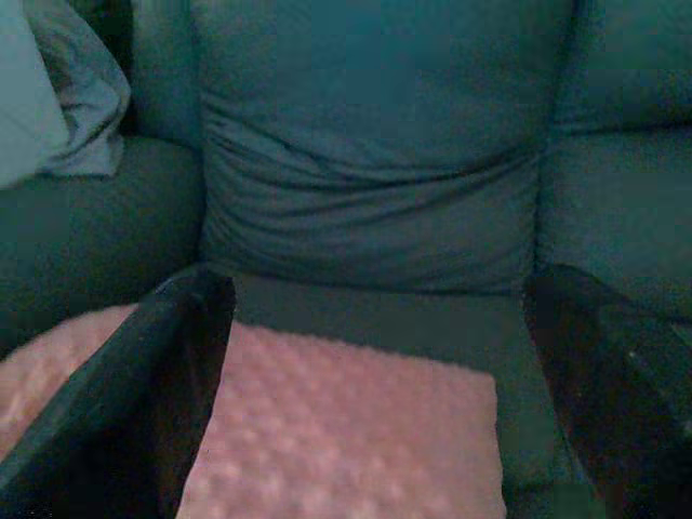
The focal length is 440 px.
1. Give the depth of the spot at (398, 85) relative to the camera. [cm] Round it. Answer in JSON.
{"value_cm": 52}
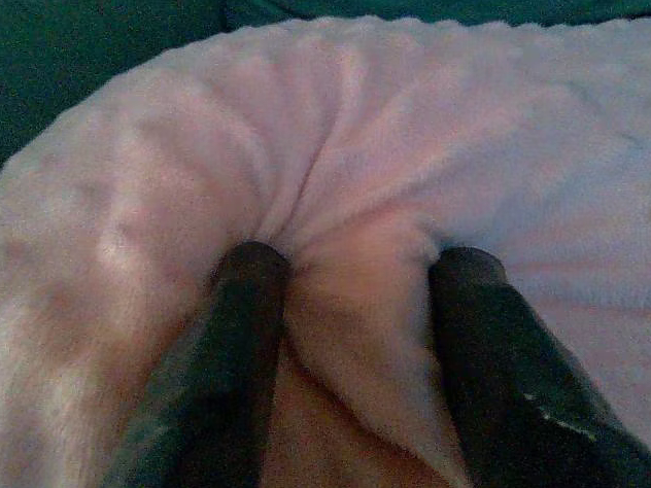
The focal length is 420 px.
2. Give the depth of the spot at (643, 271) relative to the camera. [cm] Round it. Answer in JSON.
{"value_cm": 9}
